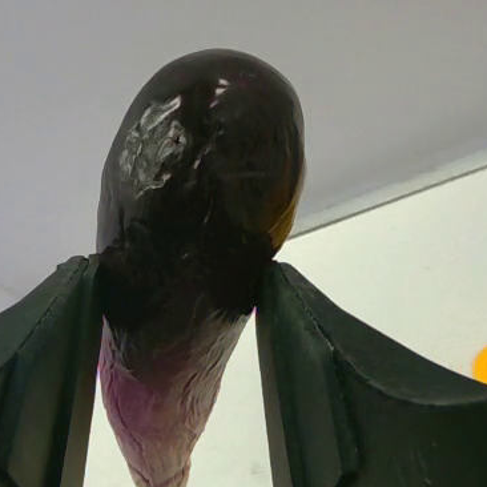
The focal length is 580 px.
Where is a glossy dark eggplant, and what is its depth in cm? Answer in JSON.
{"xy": [205, 161], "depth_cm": 11.4}
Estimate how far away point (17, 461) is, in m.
0.076
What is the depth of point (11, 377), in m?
0.076
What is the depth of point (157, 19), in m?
0.524
